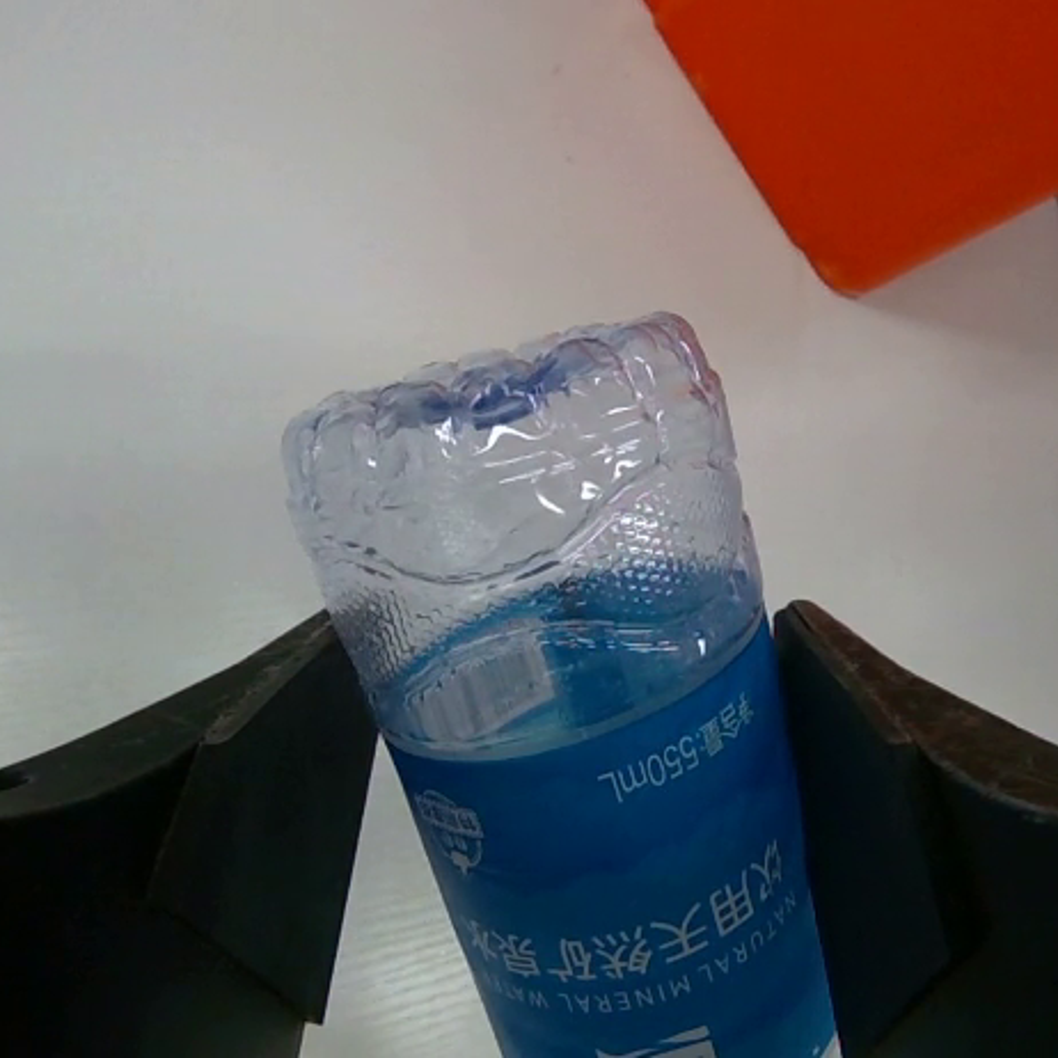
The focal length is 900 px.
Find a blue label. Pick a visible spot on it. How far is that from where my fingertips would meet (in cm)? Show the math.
Where the fingertips would meet: at (584, 619), depth ≈ 14.9 cm
Blue label: at (621, 873), depth ≈ 11.0 cm
Ahead = object depth − fingertip depth = 11.0 − 14.9 = -3.9 cm
Right of the fingertips ≈ 0.6 cm
Down from the fingertips ≈ 2.7 cm
Distance = √(ahead² + right² + down²) = √((-3.9)² + 0.6² + 2.7²) = 4.8 cm
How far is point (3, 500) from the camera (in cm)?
26.8
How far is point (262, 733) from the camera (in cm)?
9.6
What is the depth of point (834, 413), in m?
0.488
